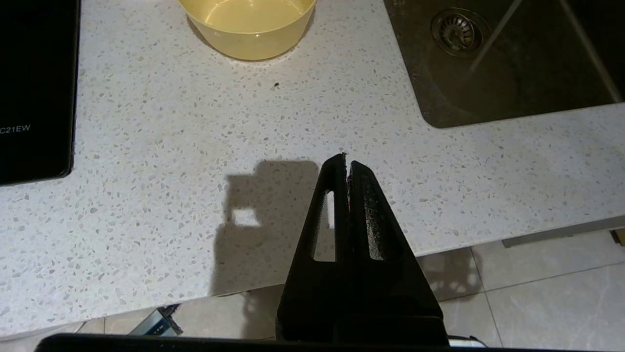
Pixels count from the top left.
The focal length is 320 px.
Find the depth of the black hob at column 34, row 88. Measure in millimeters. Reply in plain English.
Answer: 263 millimetres from the camera.
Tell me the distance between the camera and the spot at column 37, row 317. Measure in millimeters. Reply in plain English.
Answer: 216 millimetres from the camera.
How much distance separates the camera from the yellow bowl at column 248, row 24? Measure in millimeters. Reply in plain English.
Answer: Around 303 millimetres.
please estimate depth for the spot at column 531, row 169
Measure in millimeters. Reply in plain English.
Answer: It's 266 millimetres away.
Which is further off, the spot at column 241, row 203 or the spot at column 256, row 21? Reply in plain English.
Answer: The more distant is the spot at column 256, row 21.
